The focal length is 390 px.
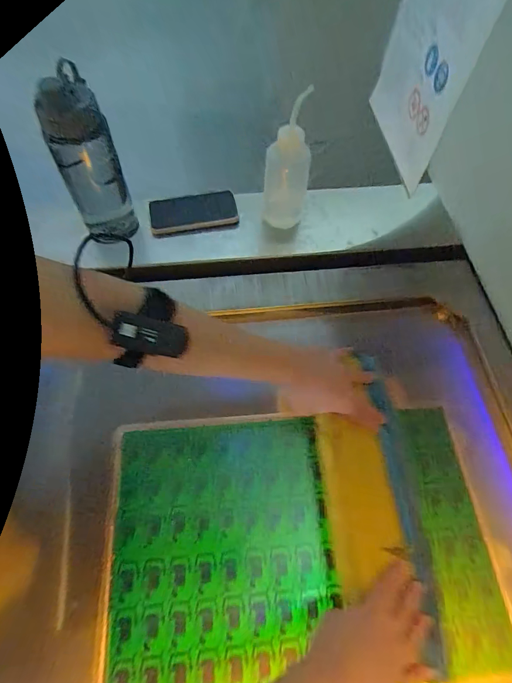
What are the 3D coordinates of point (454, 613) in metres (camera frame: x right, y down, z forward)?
(0.245, 0.336, 0.481)

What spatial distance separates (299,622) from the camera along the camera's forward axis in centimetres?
46.9

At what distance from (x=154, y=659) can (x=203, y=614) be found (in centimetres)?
6.8

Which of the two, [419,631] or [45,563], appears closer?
[419,631]

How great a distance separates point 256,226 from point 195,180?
46.2 centimetres

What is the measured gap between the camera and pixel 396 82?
0.651 meters

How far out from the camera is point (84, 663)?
1.974 ft

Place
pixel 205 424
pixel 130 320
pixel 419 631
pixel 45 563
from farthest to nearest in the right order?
1. pixel 45 563
2. pixel 205 424
3. pixel 419 631
4. pixel 130 320

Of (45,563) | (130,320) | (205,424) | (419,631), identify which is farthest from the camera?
(45,563)

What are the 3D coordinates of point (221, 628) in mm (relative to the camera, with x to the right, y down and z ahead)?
(-41, 344, 467)

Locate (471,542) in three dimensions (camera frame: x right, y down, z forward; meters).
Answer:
(0.291, 0.271, 0.527)

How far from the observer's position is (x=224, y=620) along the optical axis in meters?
0.471

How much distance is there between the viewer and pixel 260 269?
676mm

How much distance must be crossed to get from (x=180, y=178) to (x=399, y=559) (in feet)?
3.277

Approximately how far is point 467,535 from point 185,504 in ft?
1.265

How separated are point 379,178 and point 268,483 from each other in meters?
0.598

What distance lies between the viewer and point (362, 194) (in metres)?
0.729

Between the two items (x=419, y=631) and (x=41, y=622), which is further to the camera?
(x=41, y=622)

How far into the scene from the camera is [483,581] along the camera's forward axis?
19.71 inches

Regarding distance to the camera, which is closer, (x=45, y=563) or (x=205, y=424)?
(x=205, y=424)

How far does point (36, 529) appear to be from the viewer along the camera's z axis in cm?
67.1

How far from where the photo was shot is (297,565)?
0.499 m

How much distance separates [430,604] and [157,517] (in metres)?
0.352
